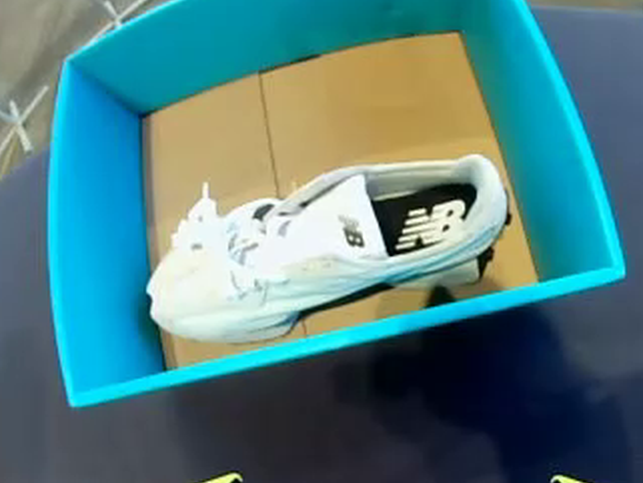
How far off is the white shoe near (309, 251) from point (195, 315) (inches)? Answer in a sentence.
The straight-line distance between point (195, 315) and the white shoe near (309, 251) is 4.5 inches.
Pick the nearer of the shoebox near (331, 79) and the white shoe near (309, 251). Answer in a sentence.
Of the shoebox near (331, 79) and the white shoe near (309, 251), the camera is closer to the white shoe.
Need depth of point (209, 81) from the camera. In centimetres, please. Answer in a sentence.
Seen from the camera, point (209, 81) lies at a depth of 42.0 centimetres.
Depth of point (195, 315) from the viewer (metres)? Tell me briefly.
The distance between the lens and point (195, 315) is 0.314 metres.
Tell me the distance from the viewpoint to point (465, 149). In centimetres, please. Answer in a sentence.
The estimated depth of point (465, 149) from the camera is 36.9 centimetres.
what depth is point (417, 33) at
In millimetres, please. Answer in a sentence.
Seen from the camera, point (417, 33) lies at a depth of 400 millimetres.
